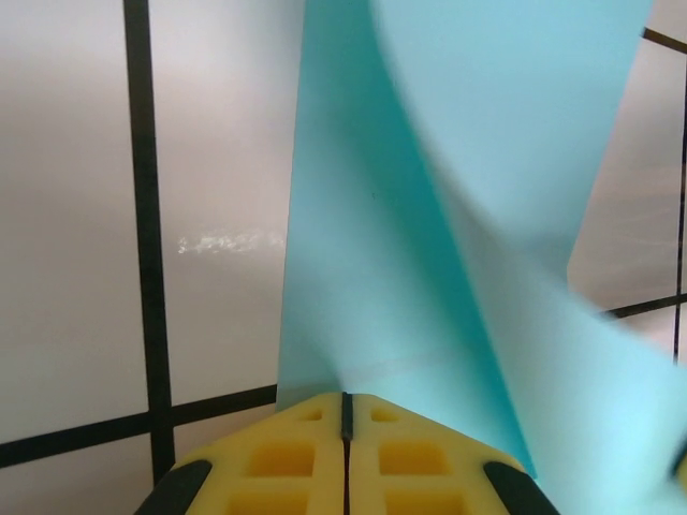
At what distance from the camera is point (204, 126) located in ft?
0.257

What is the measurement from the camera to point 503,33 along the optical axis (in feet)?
0.370

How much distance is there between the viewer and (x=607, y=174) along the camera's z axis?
14.4 centimetres

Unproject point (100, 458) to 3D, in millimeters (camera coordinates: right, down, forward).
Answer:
(-42, 35, 73)

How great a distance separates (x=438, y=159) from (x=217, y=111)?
54 millimetres

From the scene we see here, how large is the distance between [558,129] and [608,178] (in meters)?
0.033

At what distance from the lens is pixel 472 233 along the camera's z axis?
11.3 centimetres

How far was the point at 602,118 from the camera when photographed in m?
0.140

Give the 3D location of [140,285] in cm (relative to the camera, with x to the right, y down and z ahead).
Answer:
(-3.6, 0.5, 7.5)

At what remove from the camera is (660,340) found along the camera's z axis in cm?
17.1

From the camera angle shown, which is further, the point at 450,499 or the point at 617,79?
the point at 617,79

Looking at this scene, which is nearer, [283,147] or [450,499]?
[450,499]

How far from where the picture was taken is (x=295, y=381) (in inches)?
3.57

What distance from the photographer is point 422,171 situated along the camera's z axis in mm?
102

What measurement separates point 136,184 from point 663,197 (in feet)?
0.610

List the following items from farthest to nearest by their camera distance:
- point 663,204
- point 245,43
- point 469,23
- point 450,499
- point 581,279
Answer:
1. point 663,204
2. point 581,279
3. point 469,23
4. point 245,43
5. point 450,499

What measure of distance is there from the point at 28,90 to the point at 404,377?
0.092m

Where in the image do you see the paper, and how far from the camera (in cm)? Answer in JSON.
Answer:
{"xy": [429, 215], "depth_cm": 10.4}
